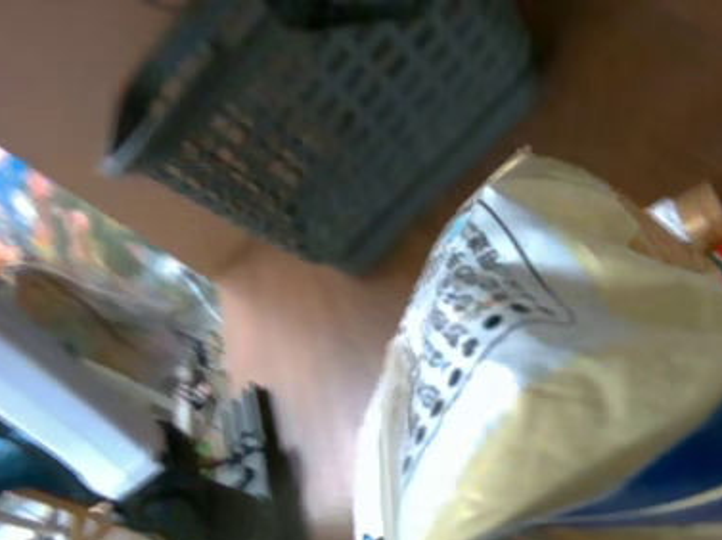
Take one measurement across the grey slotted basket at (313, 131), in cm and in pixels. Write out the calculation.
Real size ≈ 41.5 cm
Edge pixels: (115, 135), (498, 135)
Size in pixels = 498 − 115 = 383 px
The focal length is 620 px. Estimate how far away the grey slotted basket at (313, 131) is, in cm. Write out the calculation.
Distance from the camera = focal length × real size / size in pixels = 620 × 41.5 / 383 = 67.2 cm
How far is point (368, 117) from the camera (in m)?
0.624
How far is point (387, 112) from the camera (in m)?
0.628
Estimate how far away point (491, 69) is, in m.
0.638
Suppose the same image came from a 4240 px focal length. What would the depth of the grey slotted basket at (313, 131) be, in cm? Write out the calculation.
Distance from the camera = focal length × real size / size in pixels = 4240 × 41.5 / 383 = 459.4 cm
